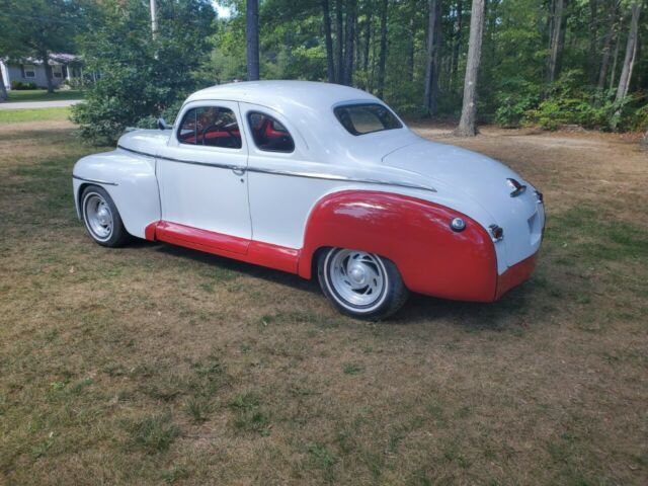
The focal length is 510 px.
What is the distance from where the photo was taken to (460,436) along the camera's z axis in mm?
2752

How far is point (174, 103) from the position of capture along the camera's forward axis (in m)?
12.4

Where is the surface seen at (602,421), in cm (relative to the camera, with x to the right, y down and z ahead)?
(156, 100, 287)

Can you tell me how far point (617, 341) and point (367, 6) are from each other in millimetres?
24468

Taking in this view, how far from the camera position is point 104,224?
226 inches

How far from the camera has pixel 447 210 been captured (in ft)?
11.6

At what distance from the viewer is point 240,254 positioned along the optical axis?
15.0 ft

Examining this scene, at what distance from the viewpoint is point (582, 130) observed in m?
16.8

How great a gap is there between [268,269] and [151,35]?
10.2m

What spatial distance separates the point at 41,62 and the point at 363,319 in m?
53.1

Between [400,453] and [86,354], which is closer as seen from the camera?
[400,453]

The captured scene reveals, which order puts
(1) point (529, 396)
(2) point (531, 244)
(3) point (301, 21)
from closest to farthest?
(1) point (529, 396) → (2) point (531, 244) → (3) point (301, 21)

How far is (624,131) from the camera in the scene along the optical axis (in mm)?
16141

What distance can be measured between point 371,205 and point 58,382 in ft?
7.76

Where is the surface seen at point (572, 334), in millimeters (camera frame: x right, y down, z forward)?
(1866, 688, 3850)

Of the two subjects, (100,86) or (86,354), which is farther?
(100,86)

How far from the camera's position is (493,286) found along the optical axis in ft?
11.6

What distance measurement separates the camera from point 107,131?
12.6m

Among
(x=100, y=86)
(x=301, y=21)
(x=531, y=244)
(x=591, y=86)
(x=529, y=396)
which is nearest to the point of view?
(x=529, y=396)

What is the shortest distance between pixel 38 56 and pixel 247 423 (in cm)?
4711

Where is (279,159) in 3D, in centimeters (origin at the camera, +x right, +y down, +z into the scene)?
(-37, -69, 427)

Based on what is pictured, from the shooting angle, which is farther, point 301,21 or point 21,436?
point 301,21

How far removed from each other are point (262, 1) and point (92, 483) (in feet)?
90.9
